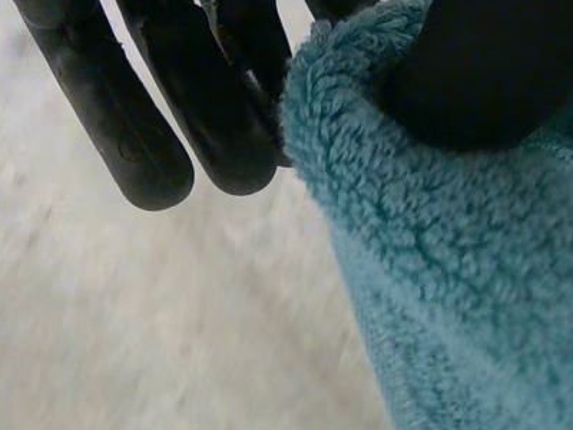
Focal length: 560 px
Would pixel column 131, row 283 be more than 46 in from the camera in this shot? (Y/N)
N.

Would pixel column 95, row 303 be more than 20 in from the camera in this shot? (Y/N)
Y.

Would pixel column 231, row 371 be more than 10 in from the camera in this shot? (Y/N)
Y.

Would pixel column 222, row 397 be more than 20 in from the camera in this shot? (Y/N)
Y.

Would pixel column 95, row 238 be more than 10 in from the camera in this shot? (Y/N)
Y.

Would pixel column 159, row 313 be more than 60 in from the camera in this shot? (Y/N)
N.

